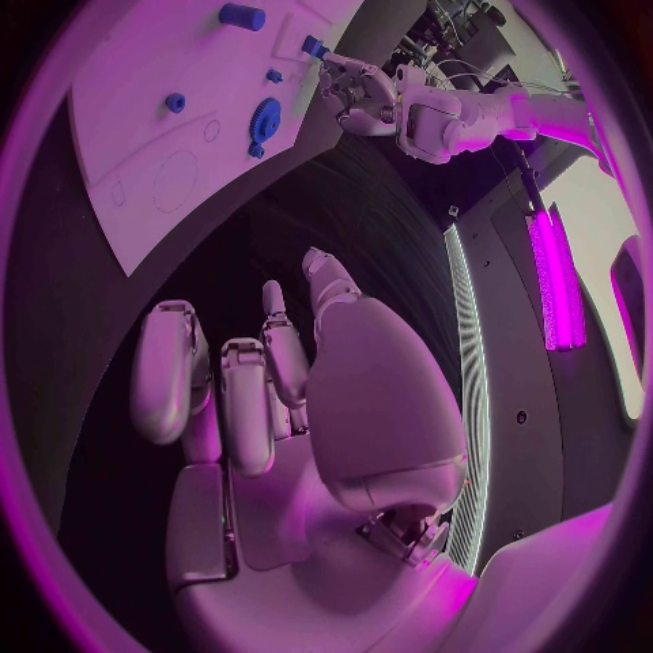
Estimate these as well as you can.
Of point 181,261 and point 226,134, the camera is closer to point 226,134.
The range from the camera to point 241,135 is 19 centimeters.
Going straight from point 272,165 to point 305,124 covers 11 centimeters.
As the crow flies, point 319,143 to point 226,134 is 45 centimeters.
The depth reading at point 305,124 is 33 centimeters.
